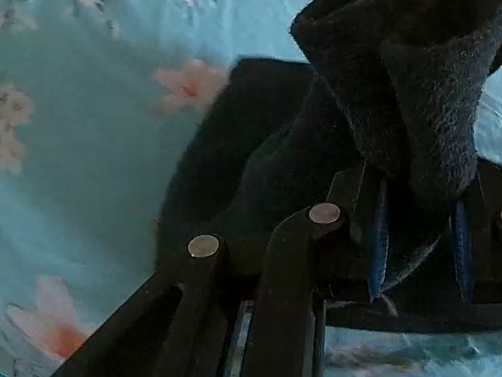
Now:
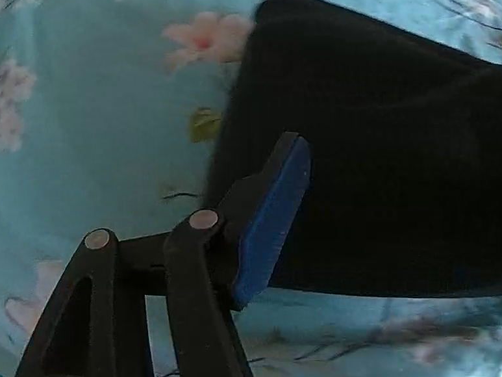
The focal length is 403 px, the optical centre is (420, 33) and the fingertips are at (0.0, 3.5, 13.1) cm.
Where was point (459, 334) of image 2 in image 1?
[394, 363]
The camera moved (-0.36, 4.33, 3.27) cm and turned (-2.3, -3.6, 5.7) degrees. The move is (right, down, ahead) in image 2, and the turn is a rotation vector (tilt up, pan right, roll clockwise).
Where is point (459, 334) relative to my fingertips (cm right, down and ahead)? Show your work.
Same point in image 1: (394, 363)
Lens distortion: too large to triangulate
Estimated depth ≈ 16.8 cm
Right of the camera ≈ 2.1 cm
Down from the camera ≈ 15.8 cm
Offset = (right, down, depth) - fingertips = (2.1, 15.8, 16.8) - (0.0, 3.5, 13.1) = (2.1, 12.3, 3.7) cm
Is that point where the fingertips would close? no
